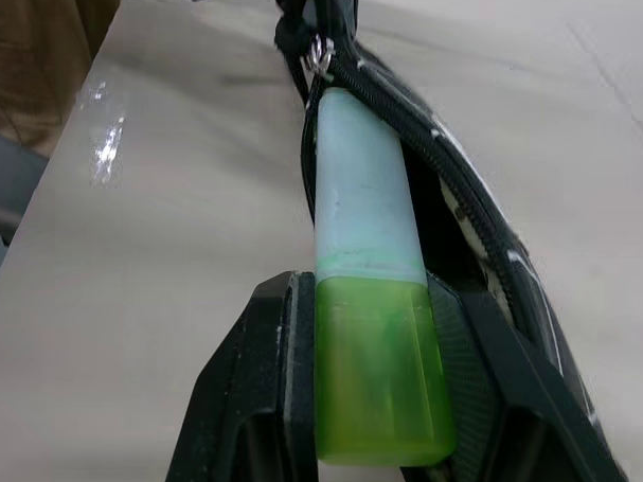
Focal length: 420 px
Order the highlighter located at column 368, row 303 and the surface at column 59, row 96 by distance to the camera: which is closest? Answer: the highlighter located at column 368, row 303
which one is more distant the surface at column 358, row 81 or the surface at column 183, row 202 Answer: the surface at column 183, row 202
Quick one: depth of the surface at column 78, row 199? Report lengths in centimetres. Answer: 19.6 centimetres
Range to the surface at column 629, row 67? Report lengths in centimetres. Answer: 35.8 centimetres
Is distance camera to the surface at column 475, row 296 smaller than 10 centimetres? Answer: yes
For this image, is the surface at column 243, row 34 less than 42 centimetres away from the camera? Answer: yes
